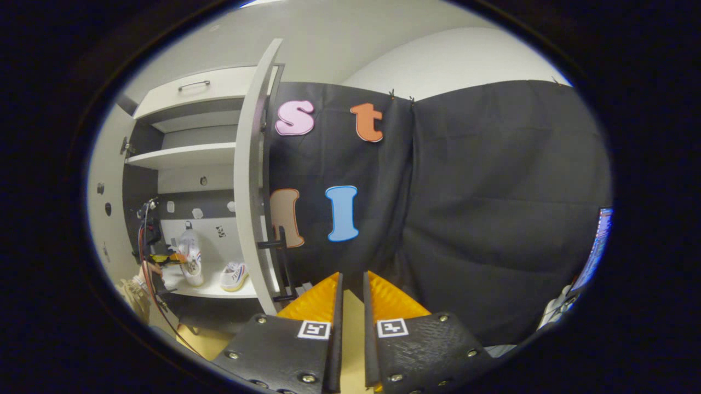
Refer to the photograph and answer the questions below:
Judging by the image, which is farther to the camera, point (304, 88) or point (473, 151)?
point (304, 88)

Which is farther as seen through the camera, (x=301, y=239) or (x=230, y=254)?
(x=301, y=239)

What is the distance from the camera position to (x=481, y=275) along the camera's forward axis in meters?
0.551

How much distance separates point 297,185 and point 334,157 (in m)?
0.237

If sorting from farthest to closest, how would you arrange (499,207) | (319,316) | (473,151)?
(473,151) > (499,207) > (319,316)

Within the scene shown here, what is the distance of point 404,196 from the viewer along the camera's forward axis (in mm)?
946

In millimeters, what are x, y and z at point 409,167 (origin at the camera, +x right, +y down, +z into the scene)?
(322, -217, 945)

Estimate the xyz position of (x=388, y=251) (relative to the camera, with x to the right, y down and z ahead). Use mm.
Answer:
(205, 320, 948)

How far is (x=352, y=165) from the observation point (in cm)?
86.2

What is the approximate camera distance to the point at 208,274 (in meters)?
0.404

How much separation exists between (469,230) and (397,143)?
63.1cm

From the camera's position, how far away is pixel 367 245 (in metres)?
0.882

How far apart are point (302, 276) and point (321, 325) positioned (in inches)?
34.02

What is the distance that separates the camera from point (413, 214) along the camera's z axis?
2.969 feet

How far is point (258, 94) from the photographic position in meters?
0.124

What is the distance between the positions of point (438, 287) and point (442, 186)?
1.850 feet

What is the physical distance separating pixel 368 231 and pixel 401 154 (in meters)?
0.497

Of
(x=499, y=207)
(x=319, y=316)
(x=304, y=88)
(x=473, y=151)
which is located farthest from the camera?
(x=304, y=88)

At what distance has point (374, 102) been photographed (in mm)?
968

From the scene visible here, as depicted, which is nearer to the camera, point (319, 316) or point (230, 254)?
point (319, 316)

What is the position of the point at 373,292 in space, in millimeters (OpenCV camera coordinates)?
(15, 72, 109)

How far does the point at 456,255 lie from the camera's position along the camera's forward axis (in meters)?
0.671

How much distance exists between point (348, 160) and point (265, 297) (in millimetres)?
793
